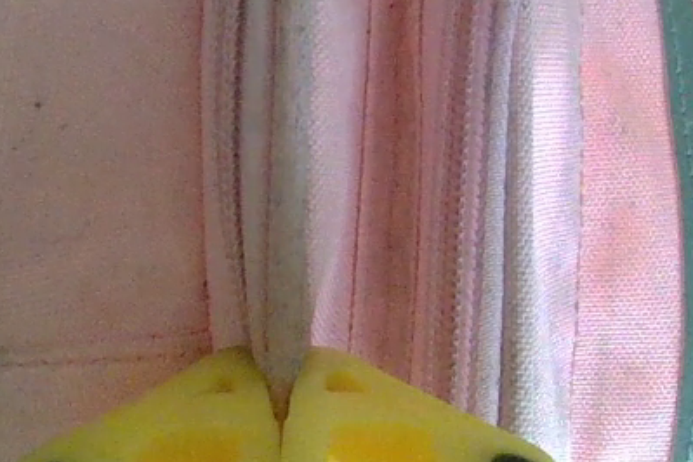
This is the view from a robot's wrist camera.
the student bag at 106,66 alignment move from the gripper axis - Left 2.3 centimetres and up 4.0 centimetres
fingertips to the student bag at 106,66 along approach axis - 1.7 centimetres
